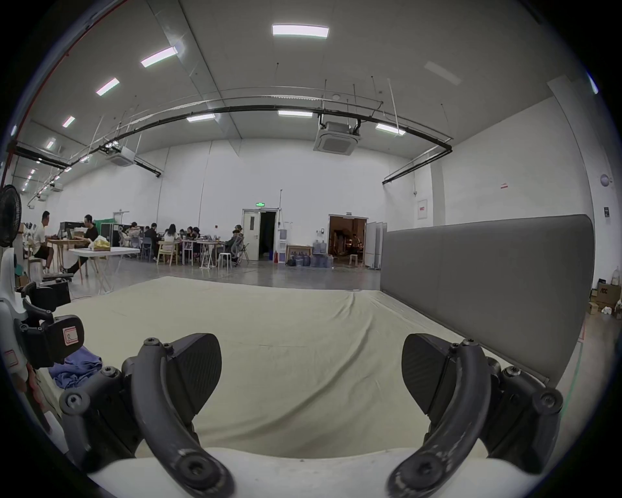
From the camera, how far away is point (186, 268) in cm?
429.6

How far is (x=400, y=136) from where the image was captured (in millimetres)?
5950

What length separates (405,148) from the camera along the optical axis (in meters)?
6.73

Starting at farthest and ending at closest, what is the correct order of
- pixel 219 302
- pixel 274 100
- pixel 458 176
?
pixel 458 176, pixel 274 100, pixel 219 302

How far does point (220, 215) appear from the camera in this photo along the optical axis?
22.829ft

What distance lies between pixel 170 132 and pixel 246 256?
6.59 metres

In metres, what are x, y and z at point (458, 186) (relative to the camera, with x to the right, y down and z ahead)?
(5.976, -2.548, 5.621)

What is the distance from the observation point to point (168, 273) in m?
3.44

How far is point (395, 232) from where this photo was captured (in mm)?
1319

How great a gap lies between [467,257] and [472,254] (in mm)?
31

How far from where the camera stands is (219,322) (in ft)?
2.40

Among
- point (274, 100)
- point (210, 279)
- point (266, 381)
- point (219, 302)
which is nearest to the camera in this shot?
point (266, 381)

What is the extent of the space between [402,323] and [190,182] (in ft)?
29.40

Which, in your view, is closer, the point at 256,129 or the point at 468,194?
the point at 468,194

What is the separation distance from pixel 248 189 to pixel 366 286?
585.8 cm

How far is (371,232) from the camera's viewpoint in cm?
706.6

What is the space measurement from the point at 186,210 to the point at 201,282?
7.30 m

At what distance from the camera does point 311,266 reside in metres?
6.73

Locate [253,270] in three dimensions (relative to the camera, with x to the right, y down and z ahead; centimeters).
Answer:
(-172.8, 63.1, 533.6)

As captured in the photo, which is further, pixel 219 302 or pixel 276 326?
pixel 219 302

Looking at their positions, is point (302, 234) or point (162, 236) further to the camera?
point (302, 234)

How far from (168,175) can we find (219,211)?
138.43 inches

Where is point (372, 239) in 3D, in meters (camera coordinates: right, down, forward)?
(2.400, -0.384, 6.996)
